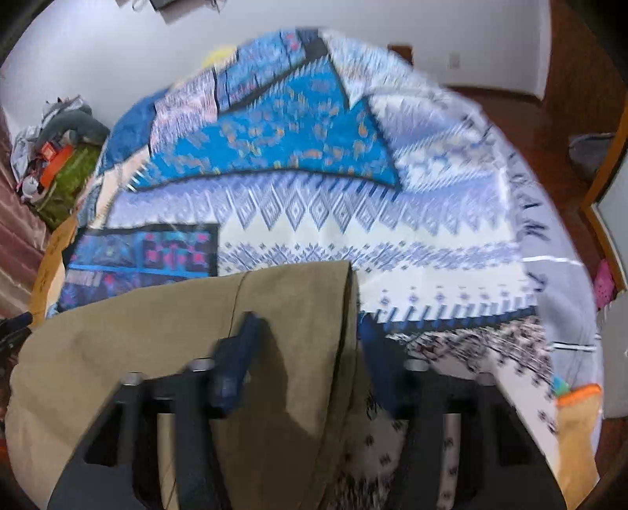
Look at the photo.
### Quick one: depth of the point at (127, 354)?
It's roughly 12.7 cm from the lens.

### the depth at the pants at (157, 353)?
About 12.5 cm from the camera.

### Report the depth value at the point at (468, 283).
About 13.2 cm from the camera.

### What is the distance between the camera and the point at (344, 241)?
I'd say 16.1 cm.

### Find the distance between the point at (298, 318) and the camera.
It's about 12.5 cm away.

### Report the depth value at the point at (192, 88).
Roughly 38.3 cm from the viewpoint.

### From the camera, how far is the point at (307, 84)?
It's roughly 26.9 cm from the lens.

